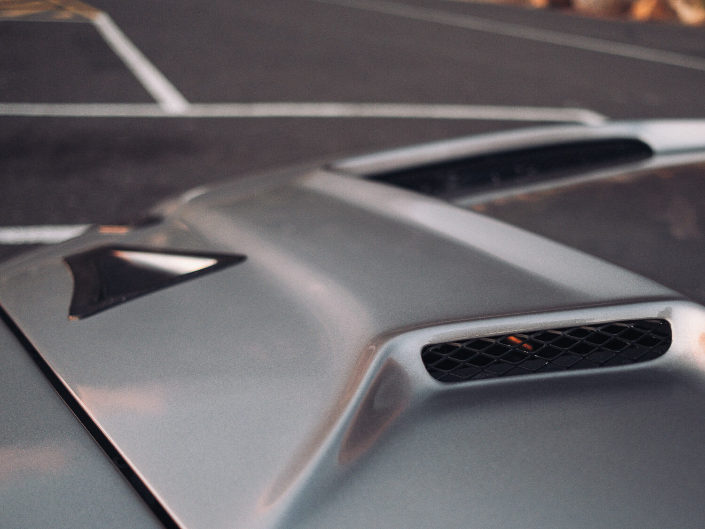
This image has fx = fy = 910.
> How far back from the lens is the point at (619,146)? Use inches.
Approximately 56.6 in
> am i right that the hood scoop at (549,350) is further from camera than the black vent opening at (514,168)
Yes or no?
No
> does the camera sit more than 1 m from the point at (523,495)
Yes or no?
No
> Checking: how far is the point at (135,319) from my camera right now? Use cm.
Approximately 88.5 cm
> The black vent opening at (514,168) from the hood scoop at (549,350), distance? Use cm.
Approximately 59.6 cm
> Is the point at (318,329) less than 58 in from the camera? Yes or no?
Yes
